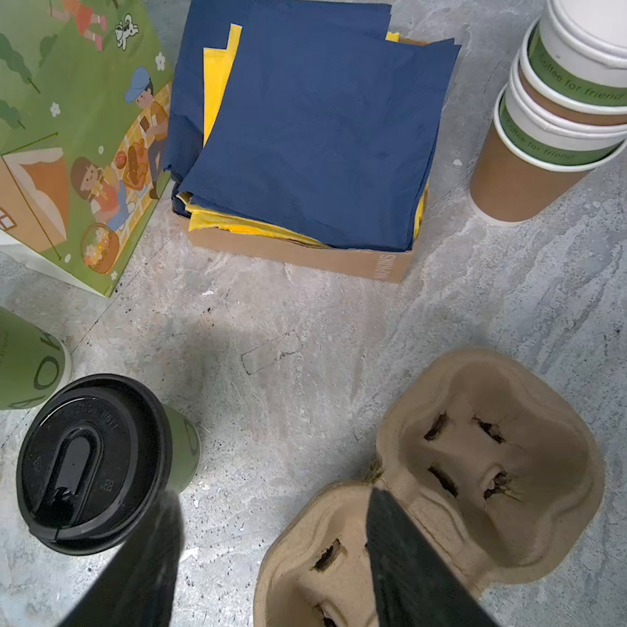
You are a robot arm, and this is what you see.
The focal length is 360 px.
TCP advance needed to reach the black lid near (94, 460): 3.0 inches
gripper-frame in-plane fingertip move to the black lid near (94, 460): left by 3.6 inches, then down by 2.7 inches
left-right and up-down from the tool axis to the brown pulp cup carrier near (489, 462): right by 5.8 inches, then down by 4.3 inches
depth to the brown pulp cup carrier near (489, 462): 9.6 inches
